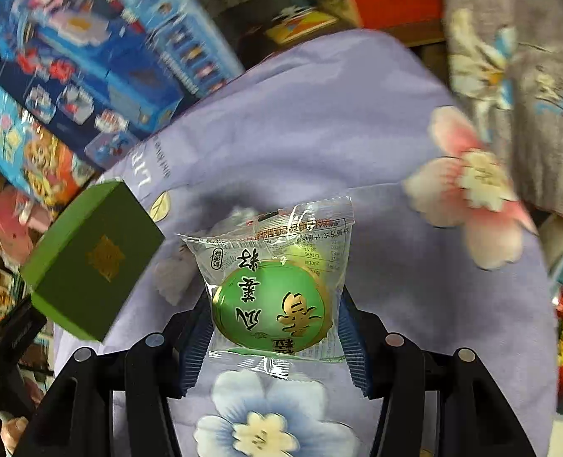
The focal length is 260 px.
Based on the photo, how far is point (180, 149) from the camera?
39.6cm

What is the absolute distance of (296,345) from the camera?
0.101 m

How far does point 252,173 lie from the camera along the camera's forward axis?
31.6 centimetres

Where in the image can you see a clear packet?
[275, 276]

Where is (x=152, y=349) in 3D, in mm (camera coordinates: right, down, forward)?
(-41, 39, 68)

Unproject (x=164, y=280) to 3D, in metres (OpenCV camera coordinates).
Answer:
(-0.155, 0.069, 0.312)

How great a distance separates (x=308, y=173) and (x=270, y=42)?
0.416 metres

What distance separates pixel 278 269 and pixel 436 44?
0.492 metres

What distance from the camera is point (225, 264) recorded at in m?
0.099

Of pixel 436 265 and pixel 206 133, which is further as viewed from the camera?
pixel 206 133

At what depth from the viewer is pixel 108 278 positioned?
0.425ft

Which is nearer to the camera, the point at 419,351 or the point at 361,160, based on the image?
the point at 419,351

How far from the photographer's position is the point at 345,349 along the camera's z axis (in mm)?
95

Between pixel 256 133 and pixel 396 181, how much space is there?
0.204 meters

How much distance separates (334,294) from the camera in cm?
9.6

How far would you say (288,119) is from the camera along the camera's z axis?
1.062 feet

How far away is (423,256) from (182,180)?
0.336 m

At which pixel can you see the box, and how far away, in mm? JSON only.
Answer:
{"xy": [95, 259], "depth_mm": 124}

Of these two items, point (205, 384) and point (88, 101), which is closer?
point (205, 384)
